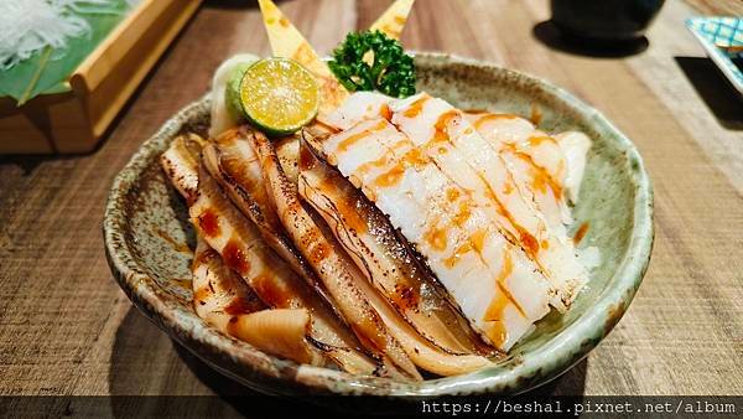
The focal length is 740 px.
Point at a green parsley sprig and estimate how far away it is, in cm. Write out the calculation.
Pixel: (374, 65)
Edges: (333, 51), (414, 78)
Size in the image = sqrt((414 - 333)**2 + (78 - 51)**2) = 85 px
Physical size ~ 3.3 cm
Depth = focal length * physical size / size in the image = 740 * 3.3 / 85 = 28.7 cm
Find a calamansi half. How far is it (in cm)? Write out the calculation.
Pixel: (279, 96)
Edges: (243, 76), (316, 114)
Size in the image = sqrt((316 - 243)**2 + (114 - 76)**2) = 82 px
Physical size ~ 2.8 cm
Depth = focal length * physical size / size in the image = 740 * 2.8 / 82 = 25.3 cm
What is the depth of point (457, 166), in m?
0.223
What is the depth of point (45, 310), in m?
0.251
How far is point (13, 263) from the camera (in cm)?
27.0
